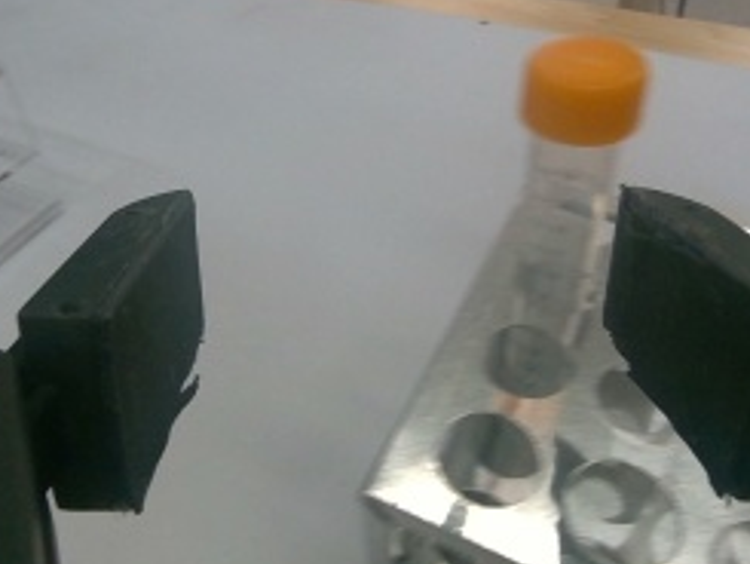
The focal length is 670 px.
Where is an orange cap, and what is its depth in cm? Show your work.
Pixel: (586, 72)
Opposite edges: (525, 91), (641, 91)
Size in the image = 641 - 525 = 116 px
Real size: about 1.9 cm
Distance = focal length * real size / size in the image = 670 * 1.9 / 116 = 11.0 cm
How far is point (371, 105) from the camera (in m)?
0.349
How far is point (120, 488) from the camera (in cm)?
7.5
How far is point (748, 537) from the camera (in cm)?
10.5
